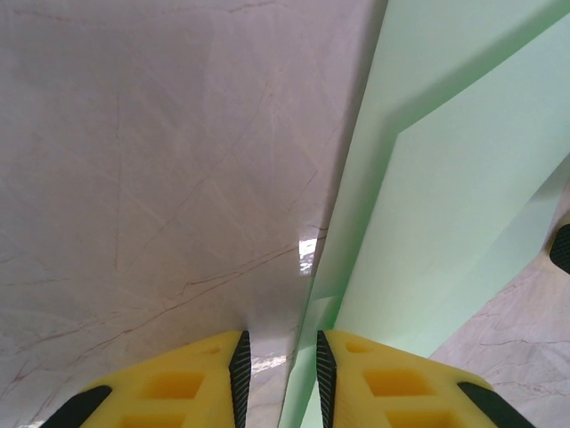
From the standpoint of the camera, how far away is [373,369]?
6.8 cm

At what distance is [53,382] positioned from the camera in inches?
3.01

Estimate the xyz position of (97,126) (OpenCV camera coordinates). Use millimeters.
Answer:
(-32, -16, 62)

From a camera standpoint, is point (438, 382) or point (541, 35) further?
point (541, 35)

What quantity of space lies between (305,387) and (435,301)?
5.1 centimetres

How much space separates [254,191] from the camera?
7.8 cm

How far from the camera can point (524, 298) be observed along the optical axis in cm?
13.9

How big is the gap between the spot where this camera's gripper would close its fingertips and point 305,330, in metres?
0.01

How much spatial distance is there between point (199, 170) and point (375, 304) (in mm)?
67

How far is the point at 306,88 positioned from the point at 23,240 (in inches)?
2.45

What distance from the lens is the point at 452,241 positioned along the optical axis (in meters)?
0.11

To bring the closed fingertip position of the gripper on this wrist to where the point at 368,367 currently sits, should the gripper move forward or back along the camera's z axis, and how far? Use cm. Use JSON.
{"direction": "back", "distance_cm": 2.4}

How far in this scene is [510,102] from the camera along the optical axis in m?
0.09

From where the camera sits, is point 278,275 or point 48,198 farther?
point 278,275

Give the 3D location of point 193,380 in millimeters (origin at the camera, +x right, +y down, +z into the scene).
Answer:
(-17, 33, 69)

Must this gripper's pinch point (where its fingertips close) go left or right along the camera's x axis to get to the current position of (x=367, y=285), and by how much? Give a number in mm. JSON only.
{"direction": "right", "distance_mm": 24}

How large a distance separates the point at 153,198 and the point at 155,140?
0.038 ft

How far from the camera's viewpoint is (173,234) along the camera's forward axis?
0.07m

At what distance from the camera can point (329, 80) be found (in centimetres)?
7.5

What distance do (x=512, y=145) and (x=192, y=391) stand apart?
106mm

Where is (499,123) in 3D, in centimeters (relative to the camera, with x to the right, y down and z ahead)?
(6.0, -2.5, 9.5)

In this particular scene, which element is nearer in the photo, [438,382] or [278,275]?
[438,382]

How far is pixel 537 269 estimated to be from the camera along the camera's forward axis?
0.13 m

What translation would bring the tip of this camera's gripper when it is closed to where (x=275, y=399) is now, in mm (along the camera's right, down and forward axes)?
(-2, 21, 13)

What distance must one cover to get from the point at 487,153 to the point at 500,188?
0.01m
